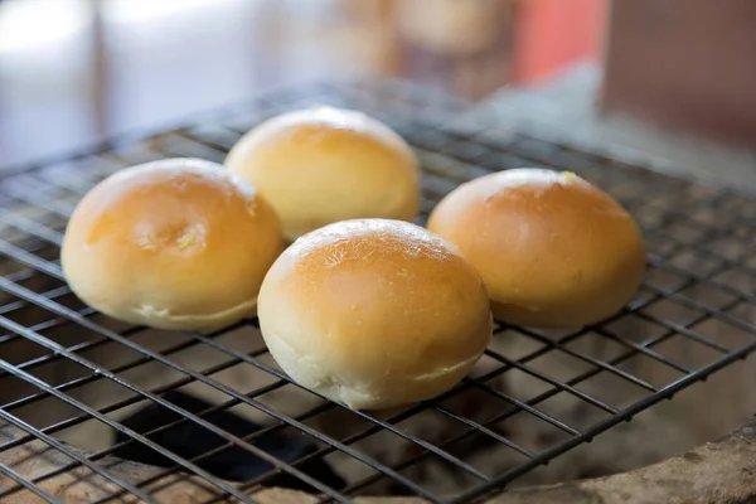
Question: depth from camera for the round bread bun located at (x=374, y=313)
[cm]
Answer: 54.0

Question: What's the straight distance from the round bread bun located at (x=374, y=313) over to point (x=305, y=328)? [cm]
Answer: 2.4

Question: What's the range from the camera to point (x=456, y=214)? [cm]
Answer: 61.2

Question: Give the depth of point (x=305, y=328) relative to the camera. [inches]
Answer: 21.4

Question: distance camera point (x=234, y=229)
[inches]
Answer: 23.6

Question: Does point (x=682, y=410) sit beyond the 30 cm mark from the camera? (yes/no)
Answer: yes

